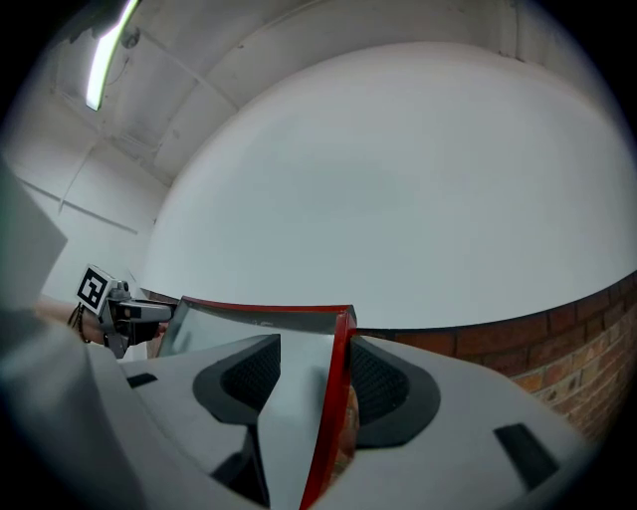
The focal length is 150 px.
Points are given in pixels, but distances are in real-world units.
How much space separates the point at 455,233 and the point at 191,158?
7.326 feet

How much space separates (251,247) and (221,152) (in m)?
0.72

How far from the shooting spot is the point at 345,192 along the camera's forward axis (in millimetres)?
203

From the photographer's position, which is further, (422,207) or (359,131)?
(359,131)

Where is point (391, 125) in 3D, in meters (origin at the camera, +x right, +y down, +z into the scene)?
(0.133, -0.238, 0.206)

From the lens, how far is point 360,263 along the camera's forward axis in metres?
0.17

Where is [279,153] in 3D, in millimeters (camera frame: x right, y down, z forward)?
(-96, -250, 322)

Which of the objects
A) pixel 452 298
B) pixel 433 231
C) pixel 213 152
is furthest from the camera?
pixel 213 152

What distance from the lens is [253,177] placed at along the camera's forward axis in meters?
0.34

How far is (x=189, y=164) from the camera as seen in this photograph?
110.8cm

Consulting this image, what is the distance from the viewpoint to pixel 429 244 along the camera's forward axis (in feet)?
0.46

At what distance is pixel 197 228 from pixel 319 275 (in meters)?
0.49

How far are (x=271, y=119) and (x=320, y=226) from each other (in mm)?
592

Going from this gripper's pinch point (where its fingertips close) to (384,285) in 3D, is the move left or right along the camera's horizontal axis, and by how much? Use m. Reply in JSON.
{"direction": "right", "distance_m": 0.076}

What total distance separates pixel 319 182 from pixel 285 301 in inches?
7.46

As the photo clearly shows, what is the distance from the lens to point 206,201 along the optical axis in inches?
17.99

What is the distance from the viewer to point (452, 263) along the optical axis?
0.12 metres

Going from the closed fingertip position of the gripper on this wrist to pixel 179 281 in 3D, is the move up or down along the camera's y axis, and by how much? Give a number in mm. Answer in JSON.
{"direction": "down", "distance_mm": 32}

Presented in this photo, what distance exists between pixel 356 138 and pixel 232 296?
0.36m

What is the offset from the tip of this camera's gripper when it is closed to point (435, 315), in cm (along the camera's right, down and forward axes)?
(12.0, 0.4, 1.2)

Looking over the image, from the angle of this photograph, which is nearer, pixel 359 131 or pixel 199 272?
pixel 359 131

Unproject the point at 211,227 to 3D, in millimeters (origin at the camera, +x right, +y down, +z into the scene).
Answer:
(-301, -80, 368)

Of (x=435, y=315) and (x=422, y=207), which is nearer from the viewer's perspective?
(x=435, y=315)

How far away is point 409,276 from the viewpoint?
140mm

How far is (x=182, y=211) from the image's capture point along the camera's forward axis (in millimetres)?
604

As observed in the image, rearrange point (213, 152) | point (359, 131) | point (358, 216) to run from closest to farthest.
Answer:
1. point (358, 216)
2. point (359, 131)
3. point (213, 152)

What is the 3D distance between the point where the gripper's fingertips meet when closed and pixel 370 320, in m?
0.07
